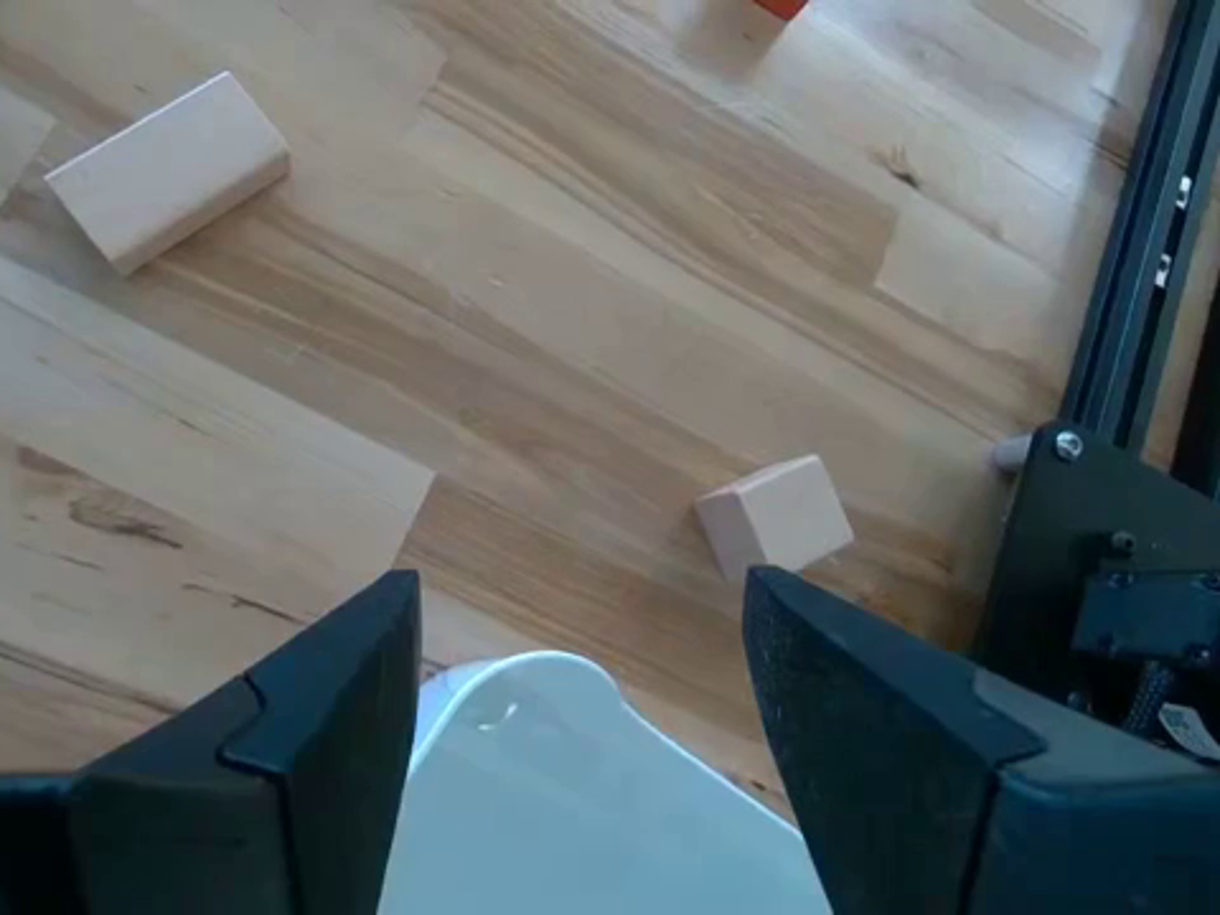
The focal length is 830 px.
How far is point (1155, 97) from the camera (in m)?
0.345
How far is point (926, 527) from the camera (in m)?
0.296
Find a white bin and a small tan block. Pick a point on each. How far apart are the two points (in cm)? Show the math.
White bin: at (568, 817), depth ~ 19.1 cm
Small tan block: at (202, 153), depth ~ 23.8 cm
Offset across the image ~ 20.1 cm
Depth offset = 23.8 - 19.1 = 4.7 cm
Straight-line distance = sqrt(offset across the image**2 + depth offset**2) = sqrt(20.1**2 + 4.7**2) = 20.6 cm
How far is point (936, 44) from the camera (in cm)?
33.1
